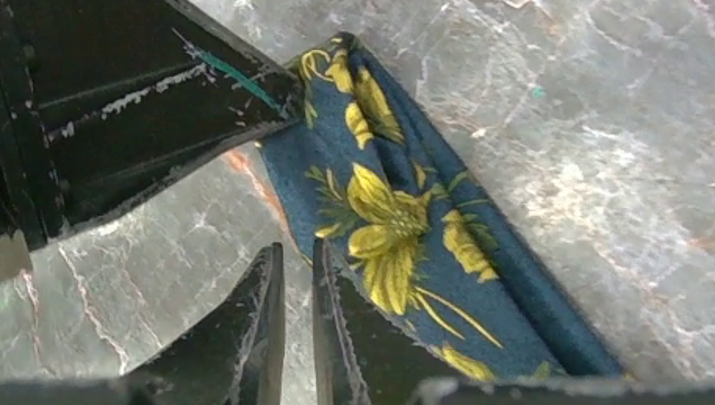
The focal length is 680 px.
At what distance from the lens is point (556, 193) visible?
0.18m

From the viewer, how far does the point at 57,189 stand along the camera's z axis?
0.439 feet

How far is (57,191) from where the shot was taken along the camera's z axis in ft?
0.44

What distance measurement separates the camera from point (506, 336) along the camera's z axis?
172mm

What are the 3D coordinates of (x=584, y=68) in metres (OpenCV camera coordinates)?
(0.059, -0.035, 0.180)

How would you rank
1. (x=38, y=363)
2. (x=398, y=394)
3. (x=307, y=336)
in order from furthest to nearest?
(x=38, y=363)
(x=307, y=336)
(x=398, y=394)

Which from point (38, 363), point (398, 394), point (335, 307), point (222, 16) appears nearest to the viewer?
point (398, 394)

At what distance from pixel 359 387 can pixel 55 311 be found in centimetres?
22.0

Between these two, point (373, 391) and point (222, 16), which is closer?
point (373, 391)

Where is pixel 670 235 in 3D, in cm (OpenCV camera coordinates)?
(7.4, 0.8, 16.7)

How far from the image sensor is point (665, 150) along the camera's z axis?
169 mm

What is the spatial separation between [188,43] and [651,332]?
13.0cm

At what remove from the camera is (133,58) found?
0.15m

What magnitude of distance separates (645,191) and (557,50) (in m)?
0.04

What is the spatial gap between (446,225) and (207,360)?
0.357ft

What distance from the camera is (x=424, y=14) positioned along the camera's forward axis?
0.661 feet

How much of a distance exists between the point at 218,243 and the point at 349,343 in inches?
5.58

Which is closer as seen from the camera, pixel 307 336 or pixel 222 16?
pixel 307 336

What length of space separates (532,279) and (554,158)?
32mm

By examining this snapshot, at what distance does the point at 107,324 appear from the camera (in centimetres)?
24.5

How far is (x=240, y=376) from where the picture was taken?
8.0 centimetres

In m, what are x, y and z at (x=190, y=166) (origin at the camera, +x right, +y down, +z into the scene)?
(-0.042, -0.009, 0.167)

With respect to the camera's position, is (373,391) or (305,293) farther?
(305,293)
